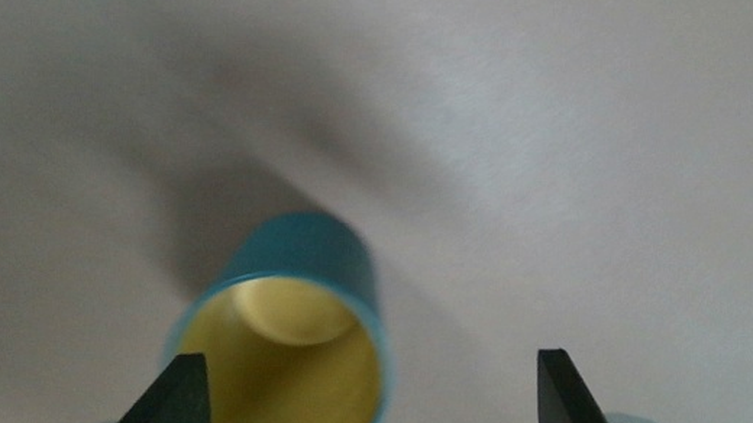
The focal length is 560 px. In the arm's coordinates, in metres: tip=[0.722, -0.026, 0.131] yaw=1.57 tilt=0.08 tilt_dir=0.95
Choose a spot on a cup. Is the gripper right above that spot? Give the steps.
Cup: pixel (287, 362)
Spot straight below the gripper: (371, 229)
Error right in the picture ≈ -0.044 m
Error up in the picture ≈ -0.062 m
Picture right, in the arm's axes = (cos(yaw), sin(yaw)) = (cos(1.57), sin(1.57)) = (0.001, 1.000)
Picture up, in the arm's axes = (-sin(yaw), cos(yaw)) = (-1.000, 0.001)
Move = error right × picture right + error up × picture up = -0.044 × (0.001, 1.000) + (-0.062) × (-1.000, 0.001) = (0.062, -0.044) m
Target = tip + move = (0.722, -0.026) + (0.062, -0.044) = (0.784, -0.070) m
Length of the move = √(0.062² + (-0.044)²) = 0.076 m
Lined up (within 0.02 m)? 0.076 ≥ 0.02, so no
